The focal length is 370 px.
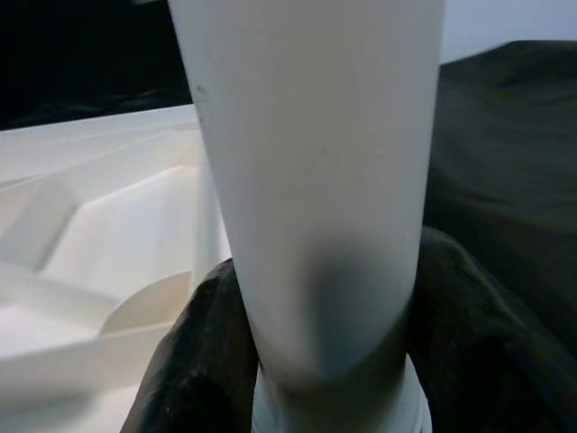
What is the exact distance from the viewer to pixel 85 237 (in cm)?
25.3

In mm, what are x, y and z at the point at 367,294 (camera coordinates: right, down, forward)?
(12, 13, 58)

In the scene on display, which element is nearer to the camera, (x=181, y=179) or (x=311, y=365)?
(x=311, y=365)

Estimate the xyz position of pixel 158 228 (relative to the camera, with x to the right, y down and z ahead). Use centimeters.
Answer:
(-9.6, 1.2, 26.4)

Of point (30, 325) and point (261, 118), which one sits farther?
point (30, 325)

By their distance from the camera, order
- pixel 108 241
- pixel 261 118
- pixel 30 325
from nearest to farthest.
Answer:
pixel 261 118 < pixel 30 325 < pixel 108 241

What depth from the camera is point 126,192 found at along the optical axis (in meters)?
0.30

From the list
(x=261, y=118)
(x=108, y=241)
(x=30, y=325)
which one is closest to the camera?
(x=261, y=118)

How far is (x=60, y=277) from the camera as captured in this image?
8.53 inches

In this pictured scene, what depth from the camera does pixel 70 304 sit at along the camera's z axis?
189mm

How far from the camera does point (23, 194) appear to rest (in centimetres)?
26.5

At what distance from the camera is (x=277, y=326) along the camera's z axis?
6.2 cm

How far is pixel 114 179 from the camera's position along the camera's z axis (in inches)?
11.88

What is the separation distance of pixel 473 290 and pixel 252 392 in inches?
1.73

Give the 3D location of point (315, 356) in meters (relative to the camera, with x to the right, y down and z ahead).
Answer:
(0.004, 0.025, 0.063)

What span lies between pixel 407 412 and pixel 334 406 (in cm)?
1.7

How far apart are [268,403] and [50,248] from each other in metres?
0.23

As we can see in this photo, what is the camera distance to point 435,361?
0.207 feet

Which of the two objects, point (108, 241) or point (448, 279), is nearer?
point (448, 279)

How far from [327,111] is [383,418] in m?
0.06

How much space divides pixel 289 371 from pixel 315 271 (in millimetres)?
23

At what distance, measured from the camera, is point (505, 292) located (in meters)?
0.06
